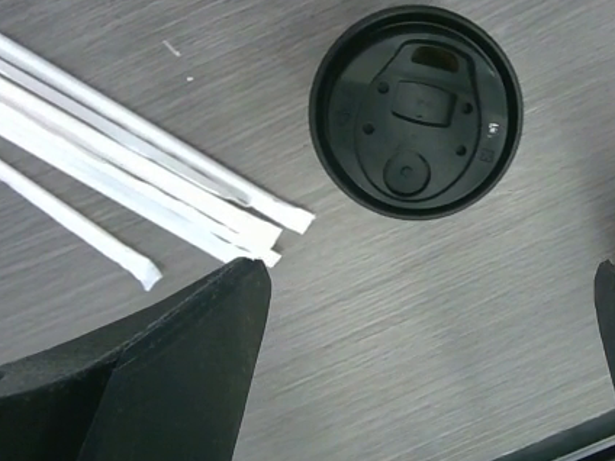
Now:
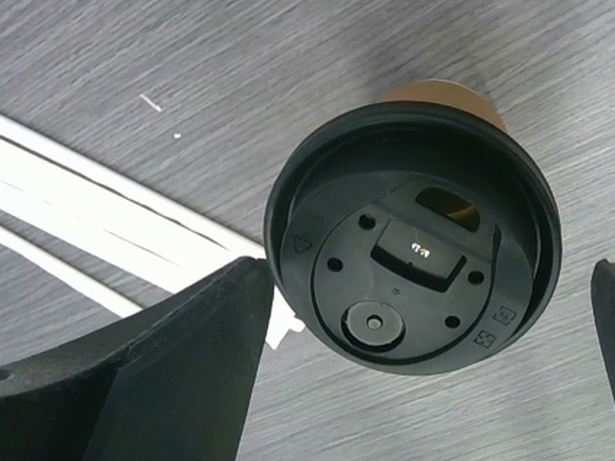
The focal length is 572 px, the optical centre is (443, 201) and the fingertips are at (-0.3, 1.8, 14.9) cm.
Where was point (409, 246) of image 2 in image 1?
[416, 99]
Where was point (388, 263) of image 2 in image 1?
[404, 117]
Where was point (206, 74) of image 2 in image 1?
[226, 28]
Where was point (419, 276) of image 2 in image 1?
[429, 122]
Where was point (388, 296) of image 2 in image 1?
[411, 143]
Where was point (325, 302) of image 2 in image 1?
[368, 162]
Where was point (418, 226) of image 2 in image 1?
[418, 81]
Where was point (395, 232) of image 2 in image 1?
[404, 90]
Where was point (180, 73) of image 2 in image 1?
[203, 25]
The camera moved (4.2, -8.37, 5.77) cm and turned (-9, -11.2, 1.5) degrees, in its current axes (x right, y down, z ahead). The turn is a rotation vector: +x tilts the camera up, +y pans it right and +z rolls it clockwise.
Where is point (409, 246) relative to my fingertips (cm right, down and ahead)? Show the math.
Match in image 1: (416, 99)
Lens distortion: small
Corrected for the turn = (416, 99) rotated by (9, 11.2, -1.5) degrees = (526, 0)
Shift in y = 0 - 246 = -246 px
Pixels from centre = 0 - 201 = -201 px
Depth = (focal length * move down - pixels from centre * move ahead) / shift = (572 * (-8.37) - (-201) * 5.77) / (-246) = (-4787.64 - (-1159.77)) / (-246) = -3627.87 / (-246) = 14.7 cm
Right of the camera = (x - centre x) * depth / focal length = (409 - 443) * 14.7 / 572 = -0.9 cm
Down from the camera = (y - centre y) * depth / focal length = (246 - 201) * 14.7 / 572 = 1.2 cm
From the fingertips = (right, down, depth) - fingertips = (-0.9, 1.2, 14.7) - (-0.3, 1.8, 14.9) = (-0.6, -0.6, -0.2) cm
Between the fingers? yes
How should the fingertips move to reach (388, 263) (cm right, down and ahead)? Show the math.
Match in image 1: (404, 117)
Lens distortion: small
Corrected for the turn = (404, 117) rotated by (9, 11.2, -1.5) degrees = (514, 21)
Shift in y = 21 - 263 = -242 px
Pixels from centre = 21 - 201 = -180 px
Depth = (focal length * move down - pixels from centre * move ahead) / shift = (572 * (-8.37) - (-180) * 5.77) / (-242) = (-4787.64 - (-1038.6)) / (-242) = -3749.04 / (-242) = 15.5 cm
Right of the camera = (x - centre x) * depth / focal length = (388 - 443) * 15.5 / 572 = -1.5 cm
Down from the camera = (y - centre y) * depth / focal length = (263 - 201) * 15.5 / 572 = 1.7 cm
From the fingertips = (right, down, depth) - fingertips = (-1.5, 1.7, 15.5) - (-0.3, 1.8, 14.9) = (-1.2, -0.1, 0.6) cm
Between the fingers? yes
